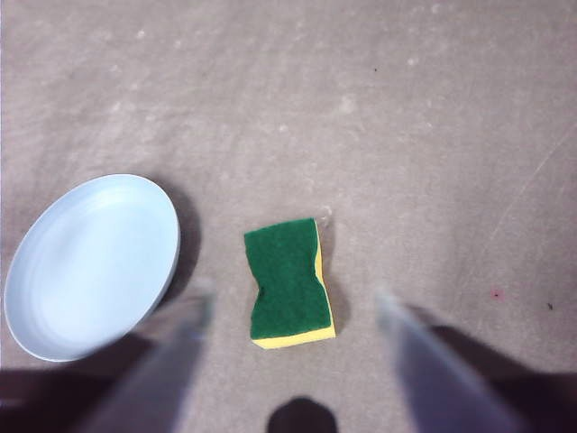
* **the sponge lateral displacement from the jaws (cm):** 0.5 to the left
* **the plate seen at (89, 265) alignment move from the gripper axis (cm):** 22.2 to the left / 13.8 down
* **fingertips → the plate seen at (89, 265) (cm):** 38.1
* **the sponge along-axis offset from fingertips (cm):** 18.5
